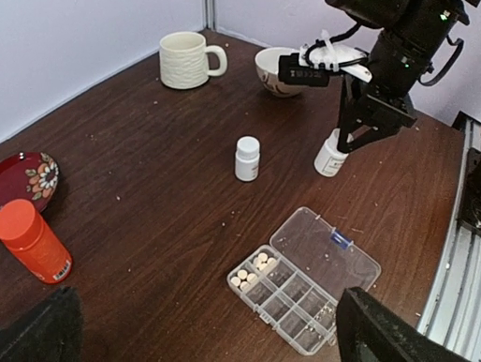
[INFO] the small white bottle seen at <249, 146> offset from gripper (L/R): Right: 5.1 centimeters.
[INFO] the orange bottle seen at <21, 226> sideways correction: Left: 18.7 centimeters.
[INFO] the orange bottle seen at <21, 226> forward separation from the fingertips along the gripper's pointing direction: 14.8 centimeters.
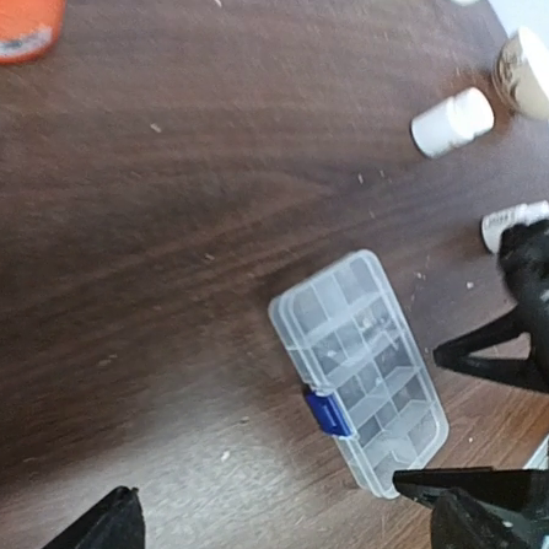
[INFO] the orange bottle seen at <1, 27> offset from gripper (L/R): Left: 12.5 centimeters.
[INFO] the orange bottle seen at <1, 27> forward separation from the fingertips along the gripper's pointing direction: 9.6 centimeters.
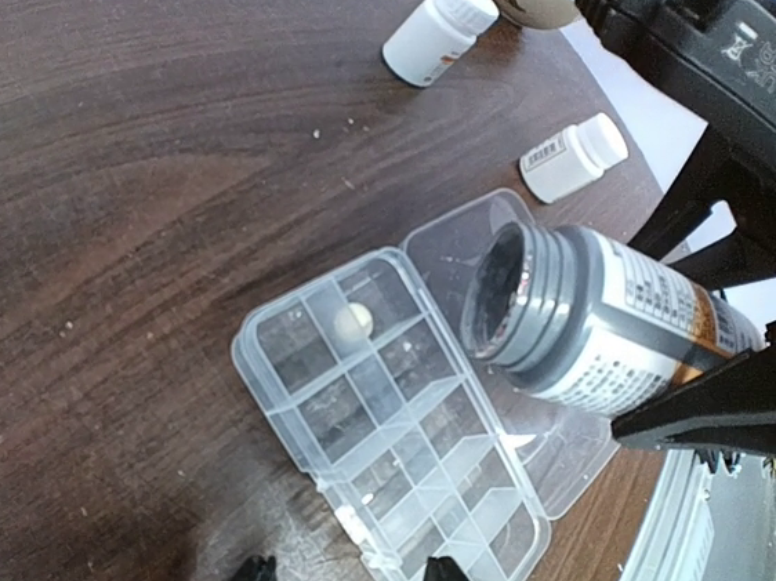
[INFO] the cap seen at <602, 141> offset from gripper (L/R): Right: 13.3 centimeters.
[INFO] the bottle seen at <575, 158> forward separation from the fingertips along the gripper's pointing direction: 17.6 centimeters.
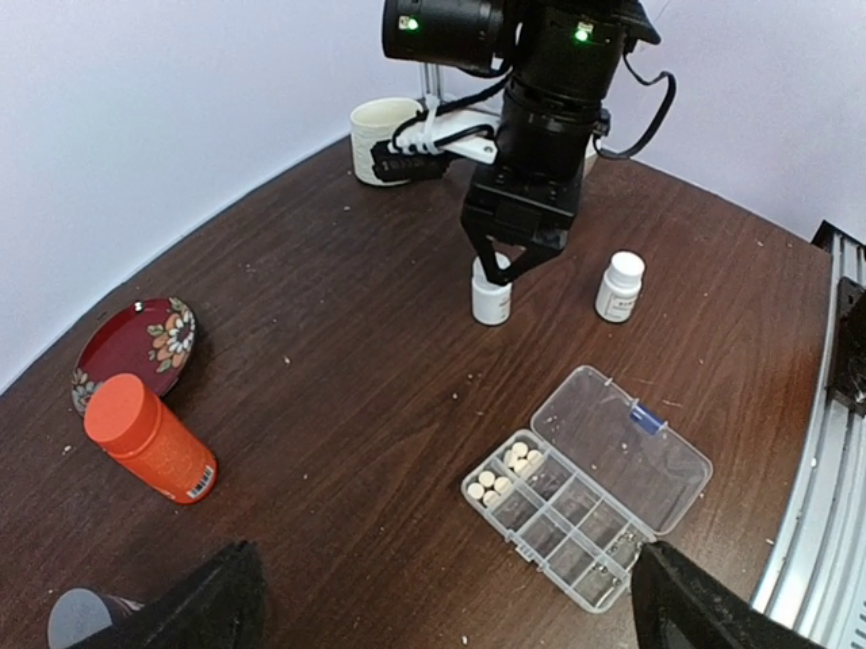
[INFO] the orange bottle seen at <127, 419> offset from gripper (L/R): Left: 19.6 centimeters.
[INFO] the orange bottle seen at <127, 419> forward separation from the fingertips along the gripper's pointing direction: 12.2 centimeters.
